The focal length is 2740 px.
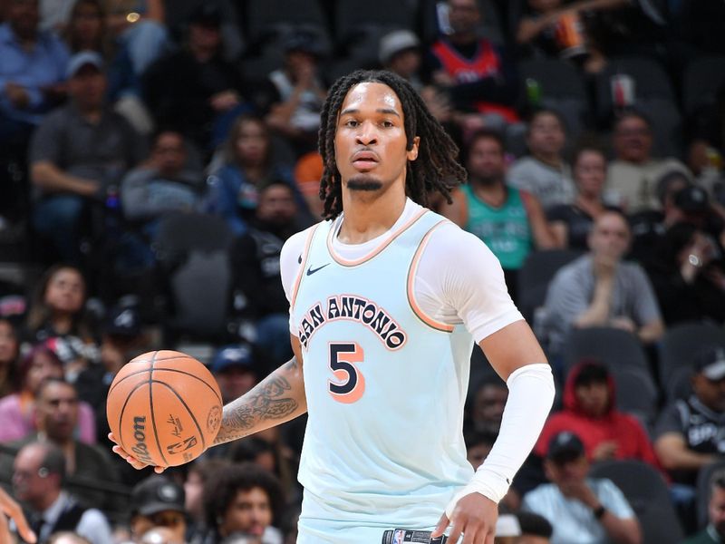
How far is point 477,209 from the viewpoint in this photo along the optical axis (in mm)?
18516

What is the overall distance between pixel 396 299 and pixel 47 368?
850 cm

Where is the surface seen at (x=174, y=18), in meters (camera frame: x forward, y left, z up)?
(22.91, 1.57, 2.12)

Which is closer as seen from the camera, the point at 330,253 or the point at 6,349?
the point at 330,253

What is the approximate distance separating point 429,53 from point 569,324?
480 centimetres

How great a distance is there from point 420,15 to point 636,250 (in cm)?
517

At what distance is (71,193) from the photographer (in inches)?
730

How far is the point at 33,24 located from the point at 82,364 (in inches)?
178

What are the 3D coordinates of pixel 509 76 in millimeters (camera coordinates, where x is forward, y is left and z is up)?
(22234, -1194, 1583)

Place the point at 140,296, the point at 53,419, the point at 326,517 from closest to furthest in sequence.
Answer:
the point at 326,517 → the point at 53,419 → the point at 140,296

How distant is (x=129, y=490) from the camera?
14797mm

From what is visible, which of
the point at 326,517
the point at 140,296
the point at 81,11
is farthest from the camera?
the point at 81,11

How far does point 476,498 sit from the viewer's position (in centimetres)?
656

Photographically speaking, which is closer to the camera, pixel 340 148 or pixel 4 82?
pixel 340 148

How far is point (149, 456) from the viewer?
25.5 feet

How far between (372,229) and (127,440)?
918mm

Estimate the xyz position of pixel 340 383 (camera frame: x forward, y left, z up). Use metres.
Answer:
(7.36, 0.06, -0.30)

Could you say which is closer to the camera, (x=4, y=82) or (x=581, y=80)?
(x=4, y=82)

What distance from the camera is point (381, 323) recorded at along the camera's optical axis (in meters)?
7.27

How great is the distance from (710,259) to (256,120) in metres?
3.31

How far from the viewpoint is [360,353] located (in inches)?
288

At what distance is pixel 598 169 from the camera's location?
19719 mm

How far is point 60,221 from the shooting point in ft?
60.3
